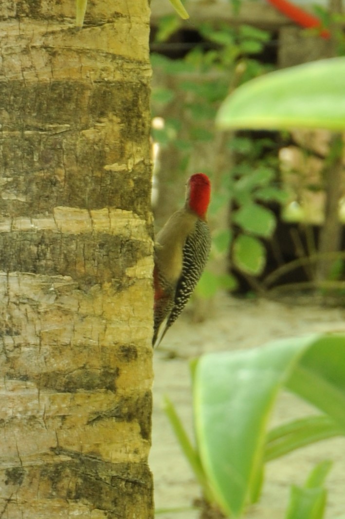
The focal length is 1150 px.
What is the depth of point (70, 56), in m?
0.888
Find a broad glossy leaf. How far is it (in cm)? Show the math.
Pixel: (249, 254)
Edge pixels: (240, 234), (258, 274)
Apparent span = √((258 - 240)² + (274 - 234)²) = 44 px
Physical span ≈ 6.7 cm
Depth = focal length · physical span / apparent span = 1150 · 6.7 / 44 = 175.1 cm
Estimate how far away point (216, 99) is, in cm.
193.2
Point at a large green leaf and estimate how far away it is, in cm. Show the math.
Pixel: (256, 219)
Edge pixels: (235, 211), (275, 227)
Apparent span = √((275 - 235)² + (227 - 211)²) = 43 px
Physical span ≈ 6.3 cm
Depth = focal length · physical span / apparent span = 1150 · 6.3 / 43 = 168.5 cm
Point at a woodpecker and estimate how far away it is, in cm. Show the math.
Pixel: (181, 255)
Edge pixels: (156, 344), (202, 173)
Apparent span = √((202 - 156)² + (344 - 173)²) = 177 px
Physical span ≈ 17.1 cm
Depth = focal length · physical span / apparent span = 1150 · 17.1 / 177 = 111.1 cm
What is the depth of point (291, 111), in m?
0.657
